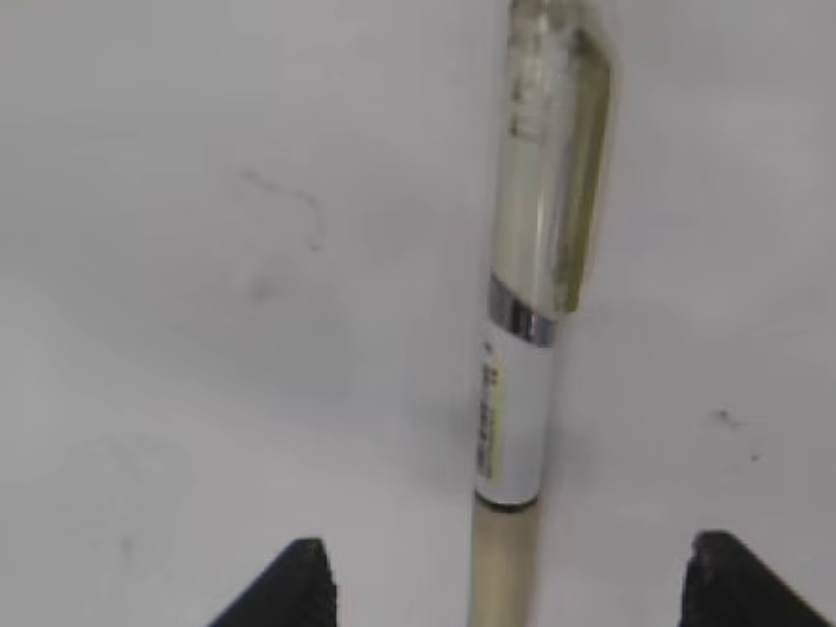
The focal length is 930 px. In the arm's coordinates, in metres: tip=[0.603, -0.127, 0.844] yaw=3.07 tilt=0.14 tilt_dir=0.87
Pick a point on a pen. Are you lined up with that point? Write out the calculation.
Pen: at (559, 71)
Going straight down, the gripper lands at: (517, 399)
Offset right in the picture ≈ 0.005 m
Offset up in the picture ≈ 0.051 m
Picture right, in the arm's axes = (cos(yaw), sin(yaw)) = (cos(3.07), sin(3.07)) = (-0.997, 0.072)
Picture up, in the arm's axes = (-sin(yaw), cos(yaw)) = (-0.072, -0.997)
Move = offset right × picture right + offset up × picture up = 0.005 × (-0.997, 0.072) + 0.051 × (-0.072, -0.997) = (-0.009, -0.050) m
Target = tip + move = (0.603, -0.127) + (-0.009, -0.050) = (0.594, -0.177) m
Length of the move = √((-0.009)² + (-0.050)²) = 0.051 m
Lined up (within 0.02 m)? 0.051 ≥ 0.02, so no
